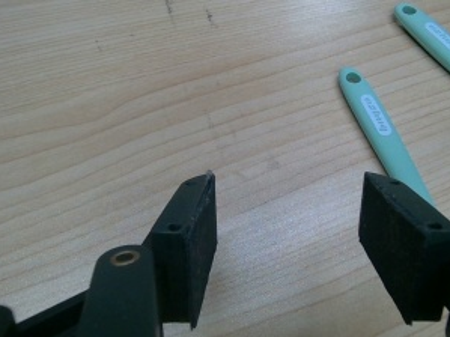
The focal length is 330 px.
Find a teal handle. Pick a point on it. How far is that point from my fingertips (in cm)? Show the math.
Where the fingertips would meet: pixel (286, 199), depth ≈ 11.2 cm
Teal handle: pixel (372, 116), depth ≈ 15.4 cm
Forward = object depth - fingertip depth = 15.4 - 11.2 = 4.2 cm
Right of the fingertips ≈ 4.5 cm
Down from the fingertips ≈ -3.7 cm
Straight-line distance = √(forward² + right² + down²) = √(4.2² + 4.5² + (-3.7)²) = 7.2 cm
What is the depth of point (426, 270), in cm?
7.0
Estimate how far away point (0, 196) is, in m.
0.14
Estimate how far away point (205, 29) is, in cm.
18.1
